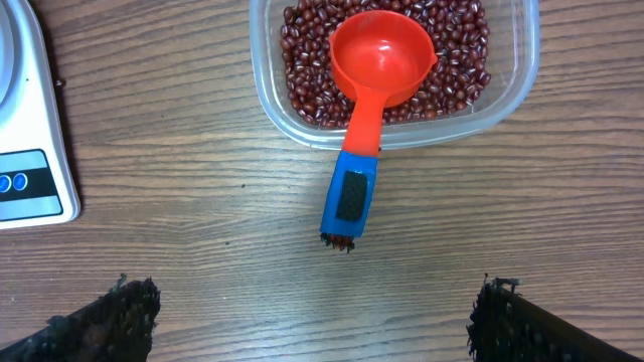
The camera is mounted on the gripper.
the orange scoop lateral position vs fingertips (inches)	right 1.7
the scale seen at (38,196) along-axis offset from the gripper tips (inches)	6.3
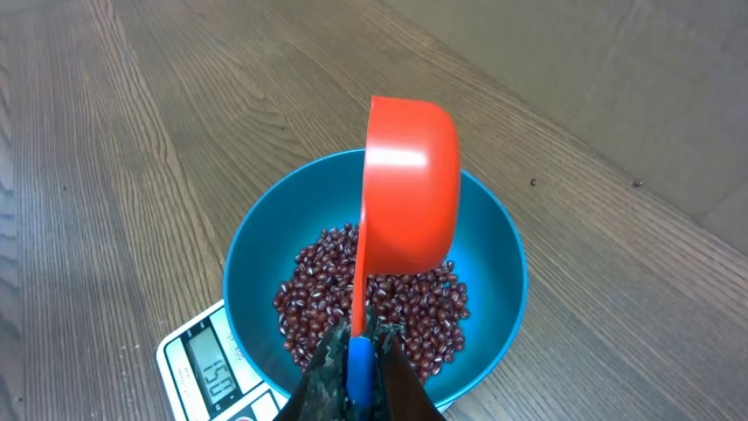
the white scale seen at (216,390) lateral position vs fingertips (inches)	left 4.1
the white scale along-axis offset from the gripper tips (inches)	4.3
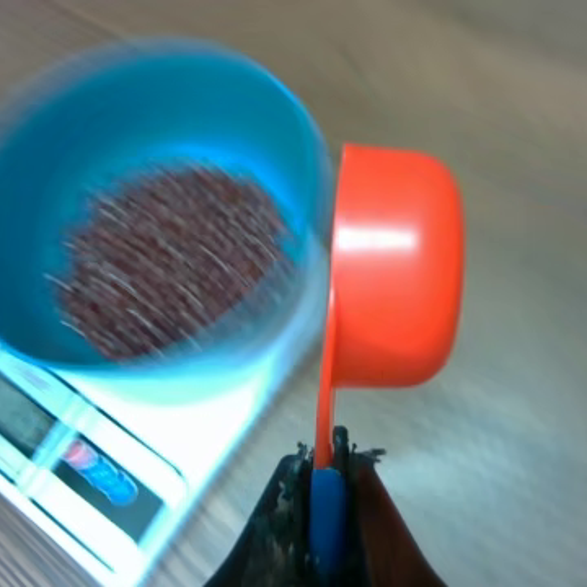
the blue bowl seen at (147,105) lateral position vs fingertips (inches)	left 4.1
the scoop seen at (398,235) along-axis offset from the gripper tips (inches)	1.0
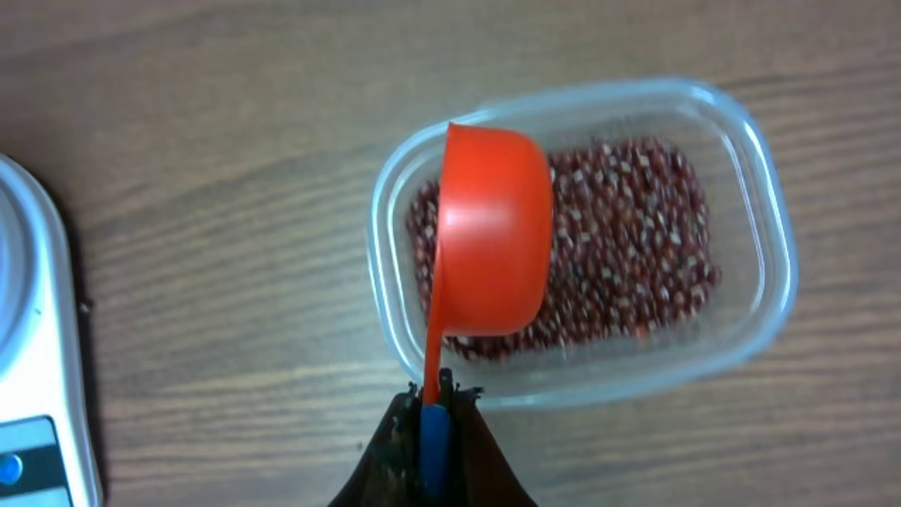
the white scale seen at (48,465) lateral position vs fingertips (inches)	left 8.1
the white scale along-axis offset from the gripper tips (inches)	3.7
